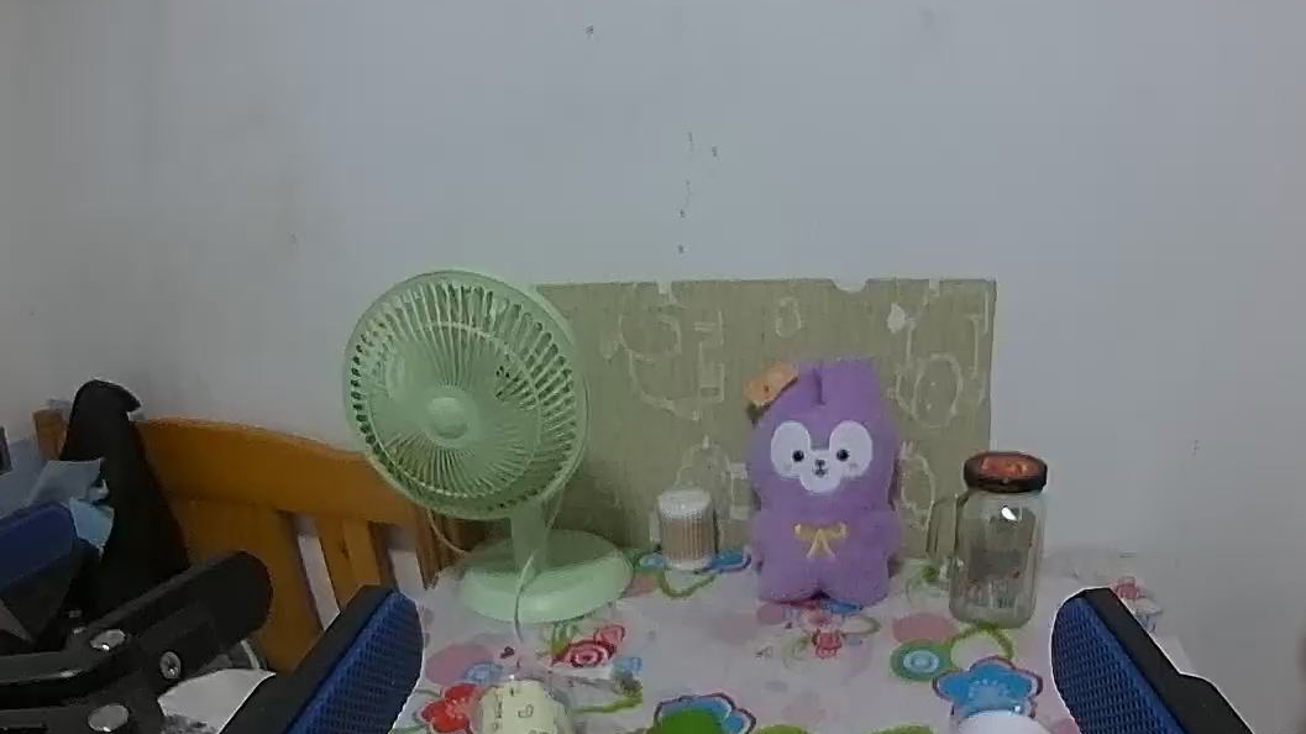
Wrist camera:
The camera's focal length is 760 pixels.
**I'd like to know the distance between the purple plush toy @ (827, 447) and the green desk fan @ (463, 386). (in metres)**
approx 0.318 metres

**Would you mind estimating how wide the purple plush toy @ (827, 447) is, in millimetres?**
126 millimetres

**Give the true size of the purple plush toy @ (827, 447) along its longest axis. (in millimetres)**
Approximately 217 millimetres.

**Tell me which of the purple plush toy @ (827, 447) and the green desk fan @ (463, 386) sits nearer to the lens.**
The green desk fan is closer.

